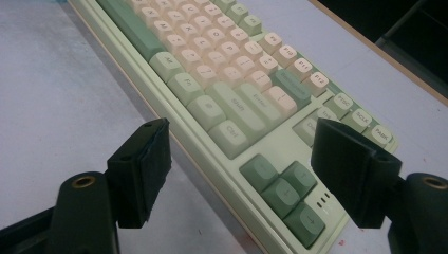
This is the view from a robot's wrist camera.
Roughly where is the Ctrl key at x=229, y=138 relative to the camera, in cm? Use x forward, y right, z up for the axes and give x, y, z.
(14.2, 0.4, -0.7)
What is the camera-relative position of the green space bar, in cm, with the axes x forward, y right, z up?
(17.1, -6.3, 6.9)
